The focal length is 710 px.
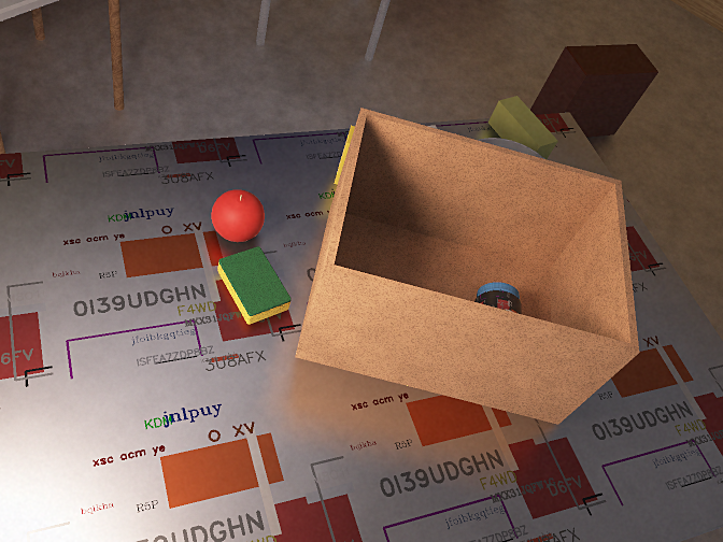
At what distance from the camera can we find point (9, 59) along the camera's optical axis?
6.869 ft

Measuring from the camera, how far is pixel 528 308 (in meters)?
1.169

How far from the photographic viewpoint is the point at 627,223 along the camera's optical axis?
4.422 ft

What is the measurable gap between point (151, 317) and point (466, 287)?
0.498 m

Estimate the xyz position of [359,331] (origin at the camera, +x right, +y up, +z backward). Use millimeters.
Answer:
(-2, -80, -941)

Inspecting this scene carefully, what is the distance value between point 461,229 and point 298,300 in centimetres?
30.4

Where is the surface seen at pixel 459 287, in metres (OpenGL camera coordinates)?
(0.159, -0.027, -1.160)

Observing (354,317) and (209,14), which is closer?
(354,317)

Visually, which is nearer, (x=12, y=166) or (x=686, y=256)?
(x=12, y=166)

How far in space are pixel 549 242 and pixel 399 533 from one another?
21.08 inches

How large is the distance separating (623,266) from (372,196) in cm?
39.9

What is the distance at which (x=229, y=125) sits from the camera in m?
2.148

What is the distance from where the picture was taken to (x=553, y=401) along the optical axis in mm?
1008

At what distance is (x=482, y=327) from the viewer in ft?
2.925

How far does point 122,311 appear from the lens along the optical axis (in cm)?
99.5

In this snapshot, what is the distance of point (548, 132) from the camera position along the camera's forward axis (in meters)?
1.357
